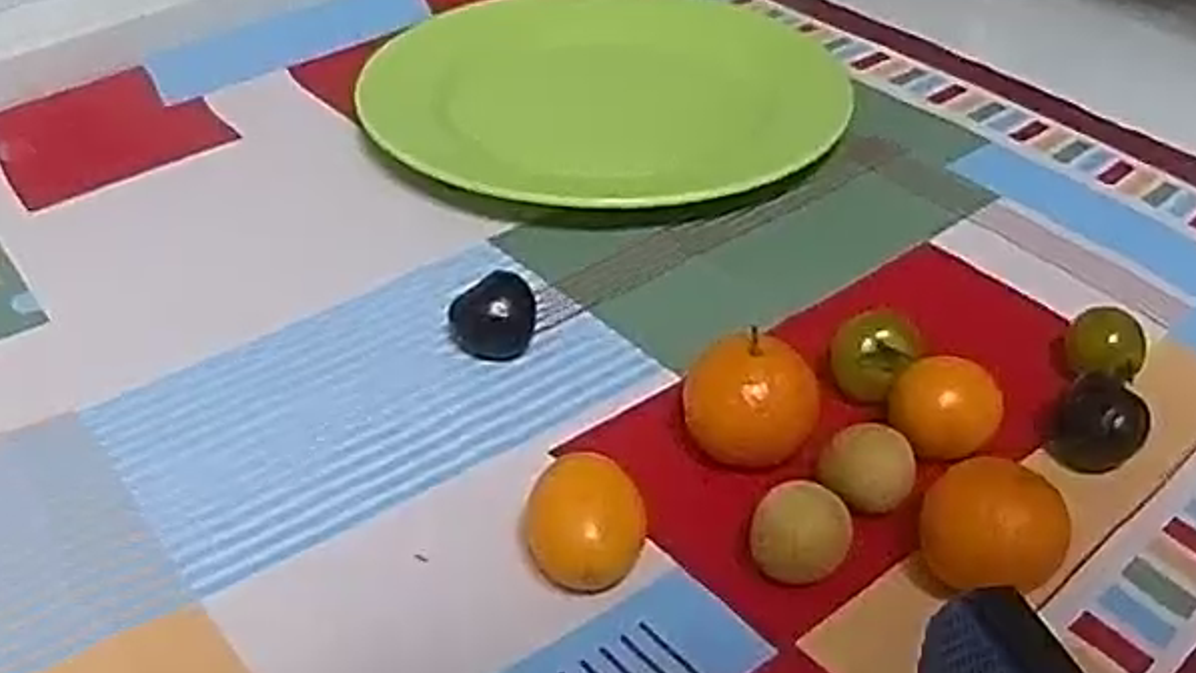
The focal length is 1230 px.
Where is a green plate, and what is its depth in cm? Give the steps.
Pixel: (589, 101)
Edges: (357, 98), (852, 98)
Apparent span = 852 - 357 = 495 px
Physical span ≈ 21.8 cm
Depth = focal length * physical span / apparent span = 1230 * 21.8 / 495 = 54.2 cm
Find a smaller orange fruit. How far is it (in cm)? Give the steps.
Pixel: (579, 525)
Edges: (583, 453), (583, 591)
Apparent span = 591 - 453 = 138 px
Physical span ≈ 3.7 cm
Depth = focal length * physical span / apparent span = 1230 * 3.7 / 138 = 33.0 cm
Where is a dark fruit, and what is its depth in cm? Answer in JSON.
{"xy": [1102, 425], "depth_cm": 32.3}
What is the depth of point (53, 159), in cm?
55.2
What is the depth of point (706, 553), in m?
0.327
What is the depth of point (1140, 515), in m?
0.315
